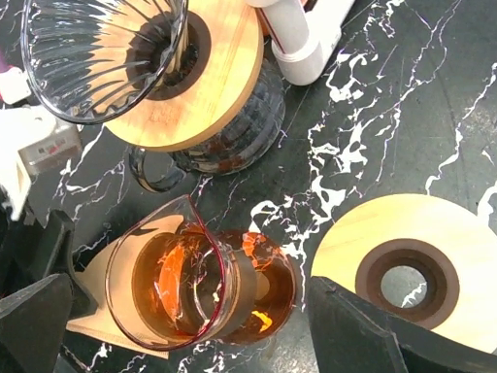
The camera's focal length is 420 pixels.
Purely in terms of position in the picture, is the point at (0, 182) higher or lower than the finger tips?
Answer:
higher
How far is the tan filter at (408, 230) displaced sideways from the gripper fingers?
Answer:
13.9 cm to the right
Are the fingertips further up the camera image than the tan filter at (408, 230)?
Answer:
no
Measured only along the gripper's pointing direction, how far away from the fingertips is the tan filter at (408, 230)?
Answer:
9.3 cm
